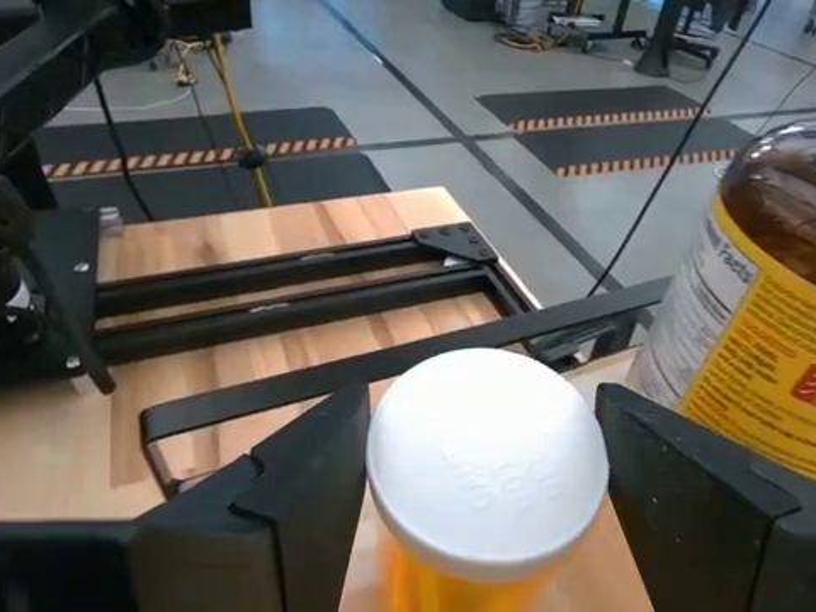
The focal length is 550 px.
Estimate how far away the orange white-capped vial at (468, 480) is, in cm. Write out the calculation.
Actual span ≈ 4.2 cm
Edges: (369, 480), (607, 480)
Span in the image = 607 − 369 = 238 px
Depth = focal length × actual span ÷ span in the image = 550 × 4.2 ÷ 238 = 9.7 cm
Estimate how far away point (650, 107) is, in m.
3.48
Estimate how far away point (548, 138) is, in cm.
296.4
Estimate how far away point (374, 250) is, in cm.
48.8
